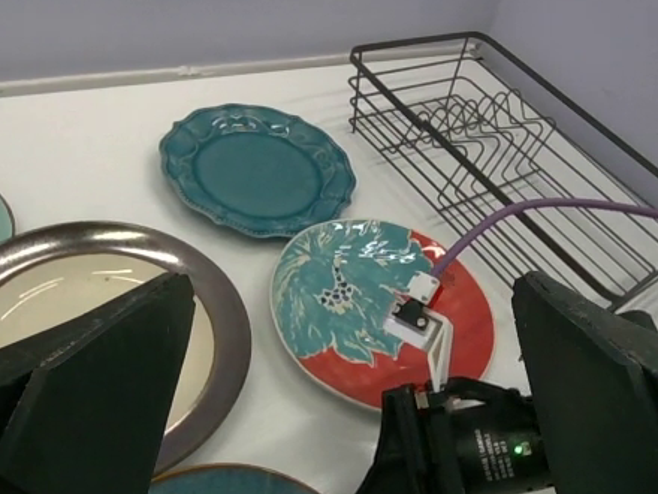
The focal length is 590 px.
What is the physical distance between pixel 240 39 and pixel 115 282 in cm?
40.6

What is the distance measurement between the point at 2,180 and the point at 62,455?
20.81 inches

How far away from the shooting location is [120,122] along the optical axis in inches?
25.12

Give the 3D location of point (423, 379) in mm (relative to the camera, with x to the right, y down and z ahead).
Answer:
(82, 114, 507)

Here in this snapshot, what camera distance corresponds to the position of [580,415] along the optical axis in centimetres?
10.2

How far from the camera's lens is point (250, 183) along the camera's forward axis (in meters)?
0.616

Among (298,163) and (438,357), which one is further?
(298,163)

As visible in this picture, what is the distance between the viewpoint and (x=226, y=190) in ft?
1.969

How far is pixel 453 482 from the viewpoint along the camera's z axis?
1.077 ft

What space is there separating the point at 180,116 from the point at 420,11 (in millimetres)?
445

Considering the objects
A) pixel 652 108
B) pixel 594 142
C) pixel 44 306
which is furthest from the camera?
pixel 594 142

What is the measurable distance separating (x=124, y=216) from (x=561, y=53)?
2.360 feet

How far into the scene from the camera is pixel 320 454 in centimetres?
45.3

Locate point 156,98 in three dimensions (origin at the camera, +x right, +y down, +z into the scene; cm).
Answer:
(-19.8, -17.2, 68.1)

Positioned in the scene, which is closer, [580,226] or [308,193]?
[308,193]

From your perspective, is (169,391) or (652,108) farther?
(652,108)

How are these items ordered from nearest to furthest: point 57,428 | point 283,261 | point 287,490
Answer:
point 57,428
point 287,490
point 283,261

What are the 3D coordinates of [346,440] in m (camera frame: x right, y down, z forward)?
(0.014, 0.150, 0.465)

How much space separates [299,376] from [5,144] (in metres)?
0.363

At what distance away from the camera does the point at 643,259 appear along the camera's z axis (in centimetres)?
70.8

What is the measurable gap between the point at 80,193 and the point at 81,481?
0.505 m

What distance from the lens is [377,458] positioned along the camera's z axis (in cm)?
34.6

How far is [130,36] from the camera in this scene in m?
0.685
